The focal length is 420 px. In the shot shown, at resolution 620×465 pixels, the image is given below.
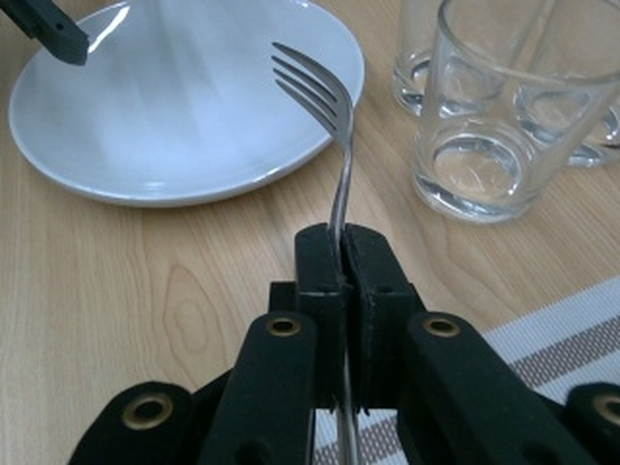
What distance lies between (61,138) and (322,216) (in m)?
0.149

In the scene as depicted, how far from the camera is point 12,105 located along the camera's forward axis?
22.5 cm

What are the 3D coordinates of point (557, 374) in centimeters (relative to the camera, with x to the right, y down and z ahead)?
(9.6, 5.5, 16.5)

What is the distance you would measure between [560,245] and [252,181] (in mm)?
147

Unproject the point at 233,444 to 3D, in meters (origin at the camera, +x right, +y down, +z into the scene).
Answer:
(-0.009, 0.024, 0.048)

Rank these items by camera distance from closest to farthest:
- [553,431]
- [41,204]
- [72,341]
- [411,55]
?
[553,431]
[72,341]
[41,204]
[411,55]

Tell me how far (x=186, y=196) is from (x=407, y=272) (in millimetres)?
105

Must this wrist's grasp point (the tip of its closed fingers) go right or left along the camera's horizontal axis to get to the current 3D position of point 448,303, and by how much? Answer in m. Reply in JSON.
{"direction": "right", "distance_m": 0.054}

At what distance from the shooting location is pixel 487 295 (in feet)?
0.606

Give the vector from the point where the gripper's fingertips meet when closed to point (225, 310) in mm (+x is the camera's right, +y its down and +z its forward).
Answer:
(-42, 28, 69)

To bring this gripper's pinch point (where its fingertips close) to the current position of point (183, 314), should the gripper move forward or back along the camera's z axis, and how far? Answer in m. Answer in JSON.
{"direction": "forward", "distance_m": 0.068}

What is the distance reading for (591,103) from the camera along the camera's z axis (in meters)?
0.143

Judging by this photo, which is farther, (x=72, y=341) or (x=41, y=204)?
(x=41, y=204)

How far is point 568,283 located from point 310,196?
0.408ft

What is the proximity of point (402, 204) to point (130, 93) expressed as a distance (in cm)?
18.1

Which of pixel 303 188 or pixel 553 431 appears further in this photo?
pixel 303 188

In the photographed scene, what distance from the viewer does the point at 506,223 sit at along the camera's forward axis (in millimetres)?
207

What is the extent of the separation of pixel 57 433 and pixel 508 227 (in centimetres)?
21.2

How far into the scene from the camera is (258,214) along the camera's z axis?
0.695 ft

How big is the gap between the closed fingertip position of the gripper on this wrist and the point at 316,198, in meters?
0.107

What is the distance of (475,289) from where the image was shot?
18.6 cm

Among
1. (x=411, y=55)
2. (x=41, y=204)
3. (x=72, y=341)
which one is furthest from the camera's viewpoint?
(x=411, y=55)

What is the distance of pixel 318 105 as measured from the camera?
161mm

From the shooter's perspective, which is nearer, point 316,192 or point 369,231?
point 369,231

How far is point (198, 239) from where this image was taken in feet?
0.667

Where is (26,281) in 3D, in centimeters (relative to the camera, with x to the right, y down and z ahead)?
(-13.1, 2.3, 19.0)

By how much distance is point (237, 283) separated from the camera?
0.189 m
